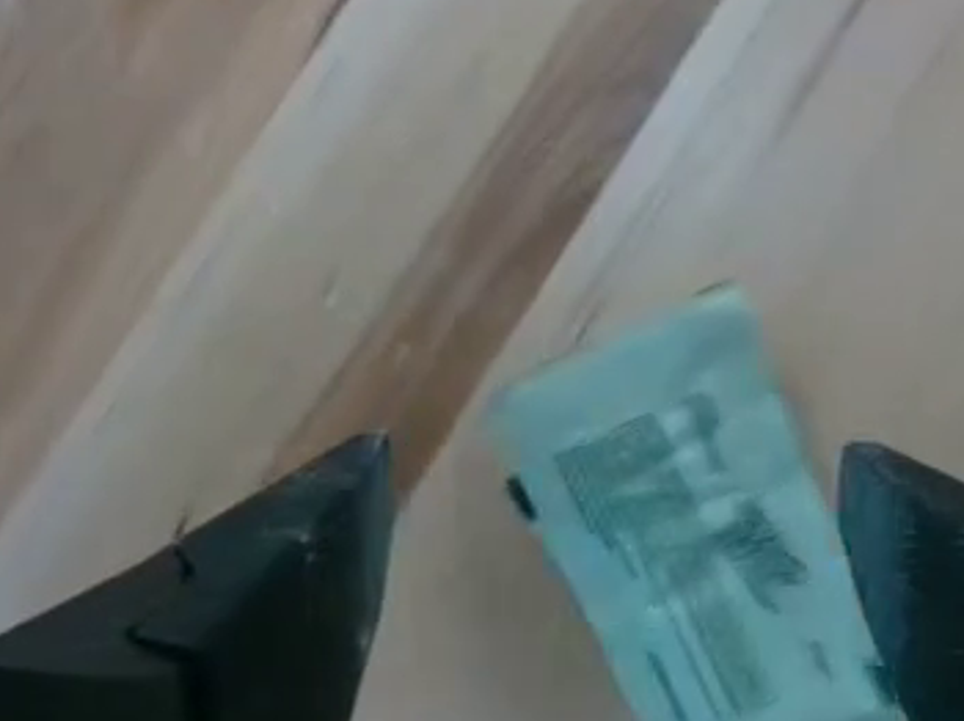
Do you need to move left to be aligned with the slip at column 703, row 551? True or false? false
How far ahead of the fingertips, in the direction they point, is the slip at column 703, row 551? 7 mm
